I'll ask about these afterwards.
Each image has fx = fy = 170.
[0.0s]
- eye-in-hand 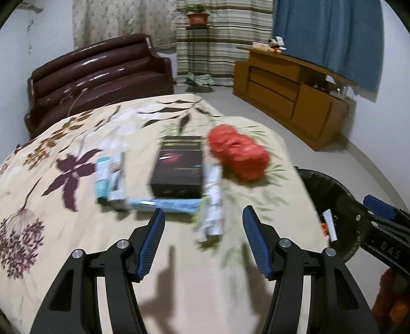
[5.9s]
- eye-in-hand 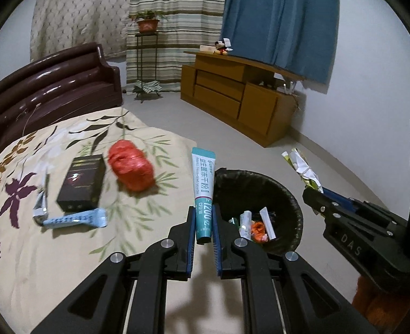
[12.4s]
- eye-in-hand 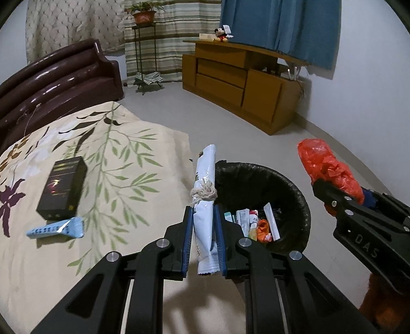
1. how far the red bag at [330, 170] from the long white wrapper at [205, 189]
11.2 centimeters.
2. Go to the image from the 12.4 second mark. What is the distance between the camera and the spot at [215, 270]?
8.5 centimeters.
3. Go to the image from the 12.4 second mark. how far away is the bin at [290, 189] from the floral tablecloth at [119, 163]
32.1 centimeters.
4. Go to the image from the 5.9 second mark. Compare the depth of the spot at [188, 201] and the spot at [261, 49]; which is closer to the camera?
The spot at [188, 201].
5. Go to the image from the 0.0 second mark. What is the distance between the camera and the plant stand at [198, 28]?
153.9 centimeters.
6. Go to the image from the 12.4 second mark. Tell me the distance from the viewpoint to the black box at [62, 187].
14.0 centimeters.
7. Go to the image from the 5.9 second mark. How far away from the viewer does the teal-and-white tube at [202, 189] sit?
12.4 centimeters.
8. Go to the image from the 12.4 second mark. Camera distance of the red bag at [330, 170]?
11.6 centimeters.
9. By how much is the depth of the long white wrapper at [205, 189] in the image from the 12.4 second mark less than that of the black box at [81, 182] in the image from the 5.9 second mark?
4.1 centimeters.
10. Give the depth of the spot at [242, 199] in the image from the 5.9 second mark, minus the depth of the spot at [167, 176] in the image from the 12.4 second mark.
22.4 centimeters.
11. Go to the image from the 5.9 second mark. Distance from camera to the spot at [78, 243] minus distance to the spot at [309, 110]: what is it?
-124.0 centimeters.
